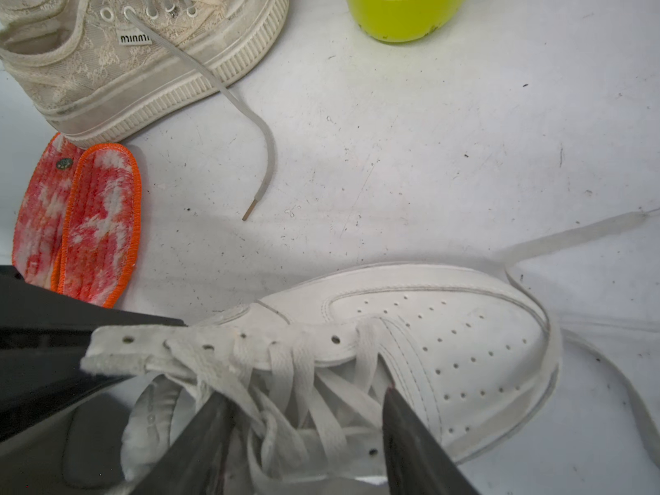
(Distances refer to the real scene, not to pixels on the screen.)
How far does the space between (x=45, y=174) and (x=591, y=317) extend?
0.460m

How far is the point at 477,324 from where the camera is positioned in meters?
0.128

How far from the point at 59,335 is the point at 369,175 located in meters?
0.199

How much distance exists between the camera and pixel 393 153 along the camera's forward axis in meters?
0.223

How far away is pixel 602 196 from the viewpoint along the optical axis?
197mm

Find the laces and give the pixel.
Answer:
(305, 385)

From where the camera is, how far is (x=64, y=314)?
93 millimetres

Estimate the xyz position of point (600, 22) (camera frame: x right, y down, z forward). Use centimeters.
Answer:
(20.7, -16.2, 23.5)

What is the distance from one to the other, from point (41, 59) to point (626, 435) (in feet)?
1.466

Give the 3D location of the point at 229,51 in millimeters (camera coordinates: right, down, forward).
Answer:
(-89, -161, 236)

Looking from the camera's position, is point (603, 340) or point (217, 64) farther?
point (217, 64)

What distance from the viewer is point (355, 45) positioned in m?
0.259

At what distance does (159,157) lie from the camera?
0.251 m

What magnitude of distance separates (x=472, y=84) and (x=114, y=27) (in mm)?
288

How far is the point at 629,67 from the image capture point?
0.726ft

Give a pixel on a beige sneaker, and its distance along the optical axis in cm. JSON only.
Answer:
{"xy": [133, 64], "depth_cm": 21.8}

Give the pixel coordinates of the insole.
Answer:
(151, 411)

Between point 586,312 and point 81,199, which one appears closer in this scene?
point 586,312

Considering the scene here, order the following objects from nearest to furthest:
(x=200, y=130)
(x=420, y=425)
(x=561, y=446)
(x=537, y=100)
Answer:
(x=420, y=425) < (x=561, y=446) < (x=537, y=100) < (x=200, y=130)

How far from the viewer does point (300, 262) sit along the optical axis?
206mm
